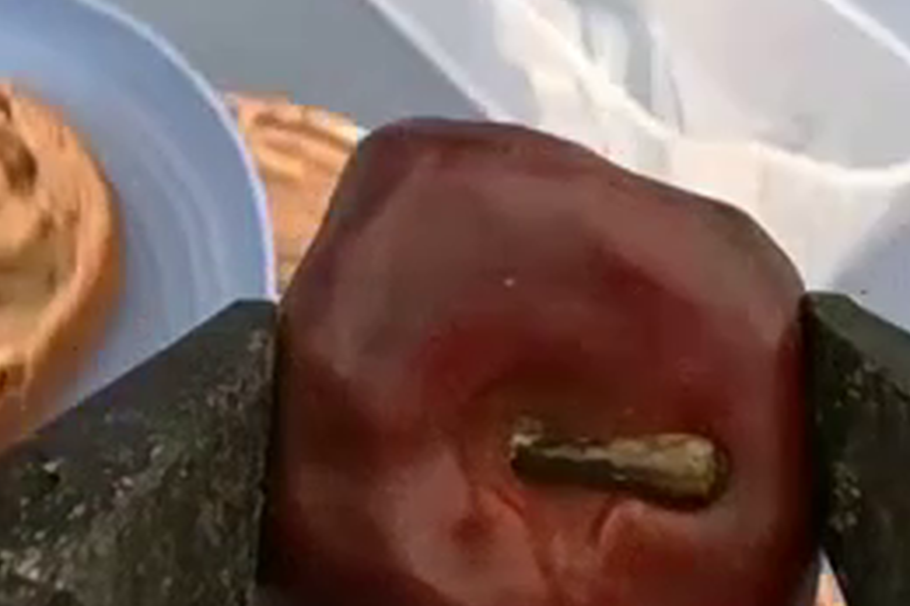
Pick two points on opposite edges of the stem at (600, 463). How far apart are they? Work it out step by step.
True size ≈ 1.8 cm
Edge pixels: (512, 456), (724, 475)
Apparent size = sqrt((724 - 512)^2 + (475 - 456)^2) = 213 px
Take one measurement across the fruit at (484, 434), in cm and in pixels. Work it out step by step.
True size ≈ 4.5 cm
Edge pixels: (279, 416), (809, 463)
Apparent size = sqrt((809 - 279)^2 + (463 - 416)^2) = 532 px
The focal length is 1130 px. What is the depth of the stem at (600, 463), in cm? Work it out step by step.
Distance = focal length * true size / apparent size = 1130 * 1.8 / 213 = 9.5 cm
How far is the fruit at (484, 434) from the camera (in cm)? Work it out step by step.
Distance = focal length * true size / apparent size = 1130 * 4.5 / 532 = 9.6 cm
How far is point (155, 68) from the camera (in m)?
0.27
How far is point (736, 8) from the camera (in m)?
0.35
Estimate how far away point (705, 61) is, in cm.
34.0
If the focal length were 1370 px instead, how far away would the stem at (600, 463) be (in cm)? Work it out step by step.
Distance = focal length * true size / apparent size = 1370 * 1.8 / 213 = 11.6 cm
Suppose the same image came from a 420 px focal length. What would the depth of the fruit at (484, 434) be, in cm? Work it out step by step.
Distance = focal length * true size / apparent size = 420 * 4.5 / 532 = 3.6 cm
